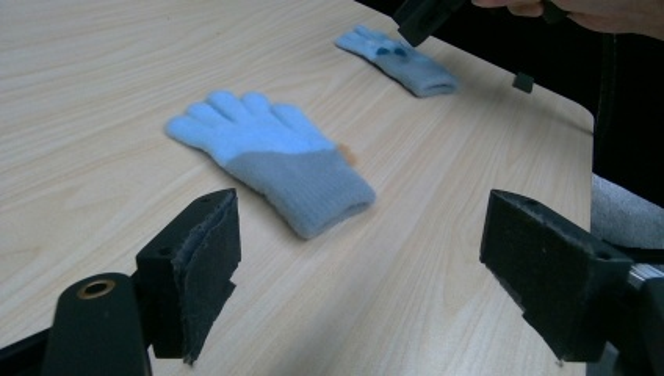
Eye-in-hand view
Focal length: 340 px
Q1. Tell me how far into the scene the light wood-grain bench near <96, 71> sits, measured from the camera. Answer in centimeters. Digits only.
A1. 24.0

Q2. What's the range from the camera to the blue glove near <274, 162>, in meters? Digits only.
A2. 0.192

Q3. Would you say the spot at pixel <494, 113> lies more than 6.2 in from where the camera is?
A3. Yes

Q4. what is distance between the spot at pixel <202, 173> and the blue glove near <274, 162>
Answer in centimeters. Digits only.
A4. 4.4

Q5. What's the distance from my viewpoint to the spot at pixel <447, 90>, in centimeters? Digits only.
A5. 33.2

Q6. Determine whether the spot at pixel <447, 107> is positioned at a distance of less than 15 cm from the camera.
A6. No

